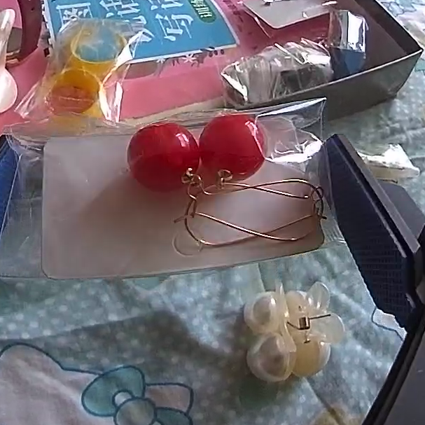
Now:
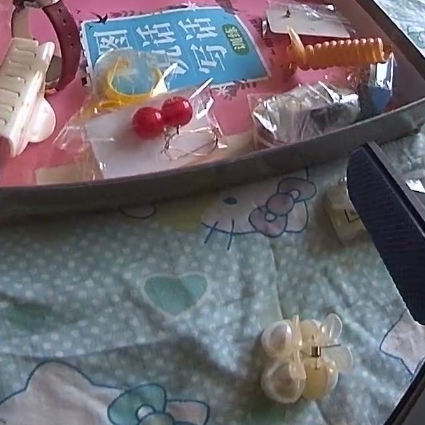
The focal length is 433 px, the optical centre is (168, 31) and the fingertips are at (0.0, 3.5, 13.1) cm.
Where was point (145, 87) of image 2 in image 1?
[109, 54]
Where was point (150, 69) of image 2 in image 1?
[115, 37]
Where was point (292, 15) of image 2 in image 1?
out of view
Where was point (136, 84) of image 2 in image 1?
[100, 51]
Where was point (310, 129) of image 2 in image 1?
[281, 89]
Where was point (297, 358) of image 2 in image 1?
[285, 332]
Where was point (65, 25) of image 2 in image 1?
out of view
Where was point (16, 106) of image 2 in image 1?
out of view
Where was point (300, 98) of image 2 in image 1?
[269, 58]
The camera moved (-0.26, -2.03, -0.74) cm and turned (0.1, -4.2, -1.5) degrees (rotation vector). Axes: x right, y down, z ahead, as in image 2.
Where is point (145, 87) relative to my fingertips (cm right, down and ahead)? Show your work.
Same point in image 1: (109, 54)
Lens distortion: small
With the camera's turn undone = (109, 54) rotated by (-0.1, 4.2, 1.5) degrees = (140, 53)
Shift in y = 53 − 87 = -34 px
Pixels from centre = 53 − 31 = 22 px
Depth = (focal length × move down − pixels from centre × move ahead) / shift = (433 × (-2.03) − 22 × (-0.74)) / (-34) = (-878.99 − (-16.28)) / (-34) = -862.71 / (-34) = 25.4 cm
Right of the camera = (x − centre x) × depth / focal length = (145 − 168) × 25.4 / 433 = -1.3 cm
Down from the camera = (y − centre y) × depth / focal length = (87 − 31) × 25.4 / 433 = 3.3 cm
From the fingertips = (right, down, depth) − fingertips = (-1.3, 3.3, 25.4) − (0.0, 3.5, 13.1) = (-1.3, -0.2, 12.3) cm
Between the fingers? no
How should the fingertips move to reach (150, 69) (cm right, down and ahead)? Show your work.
Same point in image 1: (115, 37)
Lens distortion: small
With the camera's turn undone = (115, 37) rotated by (-0.1, 4.2, 1.5) degrees = (147, 37)
Shift in y = 37 − 69 = -32 px
Pixels from centre = 37 − 31 = 6 px
Depth = (focal length × move down − pixels from centre × move ahead) / shift = (433 × (-2.03) − 6 × (-0.74)) / (-32) = (-878.99 − (-4.44)) / (-32) = -874.55 / (-32) = 27.3 cm
Right of the camera = (x − centre x) × depth / focal length = (150 − 168) × 27.3 / 433 = -1.1 cm
Down from the camera = (y − centre y) × depth / focal length = (69 − 31) × 27.3 / 433 = 2.4 cm
From the fingertips = (right, down, depth) − fingertips = (-1.1, 2.4, 27.3) − (0.0, 3.5, 13.1) = (-1.1, -1.1, 14.2) cm
Between the fingers? no
